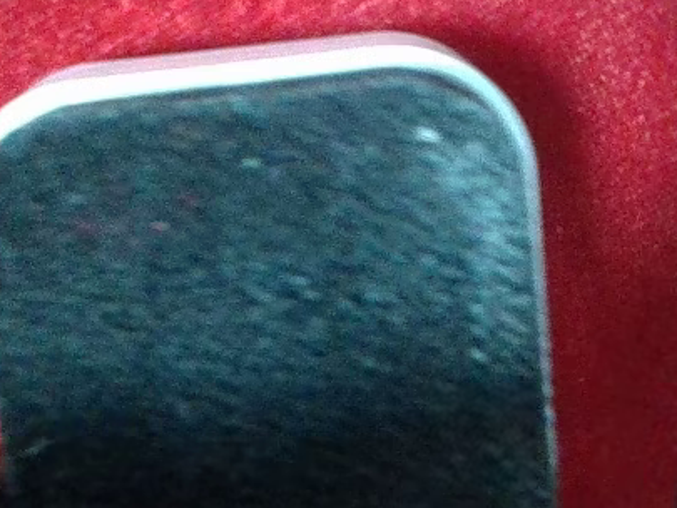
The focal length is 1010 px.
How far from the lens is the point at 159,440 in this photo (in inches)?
3.86

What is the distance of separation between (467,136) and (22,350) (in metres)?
0.046

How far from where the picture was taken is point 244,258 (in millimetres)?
94

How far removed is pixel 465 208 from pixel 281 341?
21 millimetres

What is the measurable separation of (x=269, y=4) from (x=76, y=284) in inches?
1.67

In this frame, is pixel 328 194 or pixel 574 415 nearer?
pixel 328 194

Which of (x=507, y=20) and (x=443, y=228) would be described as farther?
(x=507, y=20)

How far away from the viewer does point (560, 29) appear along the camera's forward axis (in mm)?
119

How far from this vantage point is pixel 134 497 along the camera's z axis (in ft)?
0.326

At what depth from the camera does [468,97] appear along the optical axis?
0.302 feet

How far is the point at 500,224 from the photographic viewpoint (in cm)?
9.4

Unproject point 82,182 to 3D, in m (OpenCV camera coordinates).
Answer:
(-0.023, -0.006, 0.091)

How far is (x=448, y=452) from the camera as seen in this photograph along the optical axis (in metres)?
0.100

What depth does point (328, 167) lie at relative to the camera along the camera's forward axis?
9.2cm

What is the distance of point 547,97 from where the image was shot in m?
0.121

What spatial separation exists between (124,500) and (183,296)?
0.021 meters

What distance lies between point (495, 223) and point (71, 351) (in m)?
0.041

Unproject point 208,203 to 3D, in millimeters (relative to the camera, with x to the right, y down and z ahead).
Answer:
(-12, -5, 93)

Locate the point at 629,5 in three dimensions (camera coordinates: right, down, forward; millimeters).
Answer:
(34, -29, 119)

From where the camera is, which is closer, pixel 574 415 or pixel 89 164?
pixel 89 164

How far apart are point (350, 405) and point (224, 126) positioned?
29mm
